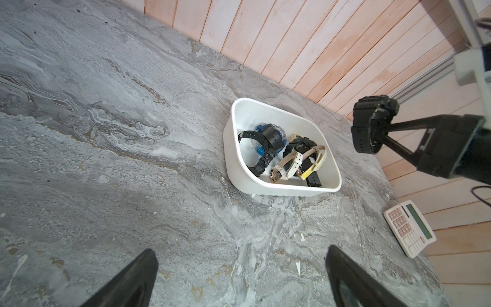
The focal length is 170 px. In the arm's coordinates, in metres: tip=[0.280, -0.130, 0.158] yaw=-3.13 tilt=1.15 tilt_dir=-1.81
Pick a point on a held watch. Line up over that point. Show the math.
Held watch: at (372, 124)
Spot straight below the gripper: (181, 272)
Offset right in the image ≈ 0.191 m
Offset up in the image ≈ 0.158 m
Image right, in the arm's axes = (cos(yaw), sin(yaw)) = (cos(-3.13), sin(-3.13)) = (-1.000, -0.012)
Image up, in the arm's axes = (-sin(yaw), cos(yaw)) = (0.012, -1.000)
Move = offset right × image right + offset up × image up = 0.191 × (-1.000, -0.012) + 0.158 × (0.012, -1.000) = (-0.189, -0.160) m
Target = tip + move = (0.280, -0.130) + (-0.189, -0.160) = (0.091, -0.290) m
Distance to move = √((-0.189)² + (-0.160)²) = 0.248 m
Lined up already (within 0.02 m)? 0.248 ≥ 0.02, so no
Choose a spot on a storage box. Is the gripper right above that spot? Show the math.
Storage box: at (265, 187)
Spot straight below the gripper: (181, 272)
Offset right in the image ≈ 0.085 m
Offset up in the image ≈ 0.093 m
Image right, in the arm's axes = (cos(yaw), sin(yaw)) = (cos(-3.13), sin(-3.13)) = (-1.000, -0.012)
Image up, in the arm's axes = (-sin(yaw), cos(yaw)) = (0.012, -1.000)
Move = offset right × image right + offset up × image up = 0.085 × (-1.000, -0.012) + 0.093 × (0.012, -1.000) = (-0.084, -0.094) m
Target = tip + move = (0.280, -0.130) + (-0.084, -0.094) = (0.196, -0.224) m
Distance to move = √((-0.084)² + (-0.094)²) = 0.126 m
Lined up (within 0.02 m)? 0.126 ≥ 0.02, so no
